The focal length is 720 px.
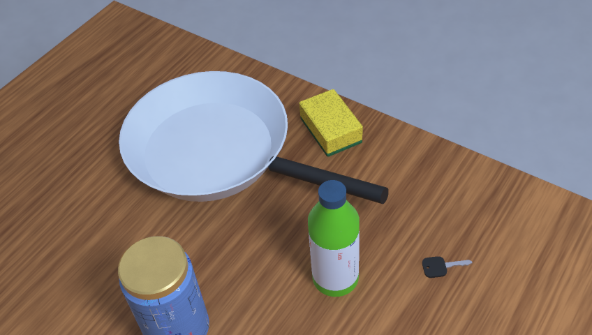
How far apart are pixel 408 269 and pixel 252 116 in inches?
13.54

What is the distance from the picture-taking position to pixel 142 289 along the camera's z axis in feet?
2.422

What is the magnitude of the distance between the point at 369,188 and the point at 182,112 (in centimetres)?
35.2

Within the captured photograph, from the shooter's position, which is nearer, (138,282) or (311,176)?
(138,282)

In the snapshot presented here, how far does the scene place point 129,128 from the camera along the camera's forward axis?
1041 millimetres

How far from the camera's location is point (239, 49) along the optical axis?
2165 mm

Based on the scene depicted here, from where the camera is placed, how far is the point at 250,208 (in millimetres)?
979

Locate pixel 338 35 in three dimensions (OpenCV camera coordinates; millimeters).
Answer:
(130, -401, 2180)

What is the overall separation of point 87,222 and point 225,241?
0.197 metres

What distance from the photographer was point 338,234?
0.788 meters

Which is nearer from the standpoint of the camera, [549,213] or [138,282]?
[138,282]

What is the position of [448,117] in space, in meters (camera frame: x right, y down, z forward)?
(0.410, -0.134, 1.933)

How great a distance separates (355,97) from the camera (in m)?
2.004

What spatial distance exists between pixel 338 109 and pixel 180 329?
406 millimetres

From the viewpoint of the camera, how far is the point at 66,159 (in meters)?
1.059

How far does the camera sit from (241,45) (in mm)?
2177

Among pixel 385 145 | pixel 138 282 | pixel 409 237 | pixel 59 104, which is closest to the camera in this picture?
pixel 138 282

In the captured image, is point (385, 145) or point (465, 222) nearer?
point (465, 222)

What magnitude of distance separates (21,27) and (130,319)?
1.697m

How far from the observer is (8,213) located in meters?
1.000

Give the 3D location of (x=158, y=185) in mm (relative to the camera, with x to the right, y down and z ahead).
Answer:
(-193, 25, 1006)

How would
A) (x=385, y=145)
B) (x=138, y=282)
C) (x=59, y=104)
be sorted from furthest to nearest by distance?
(x=59, y=104) → (x=385, y=145) → (x=138, y=282)

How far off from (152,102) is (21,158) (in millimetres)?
211
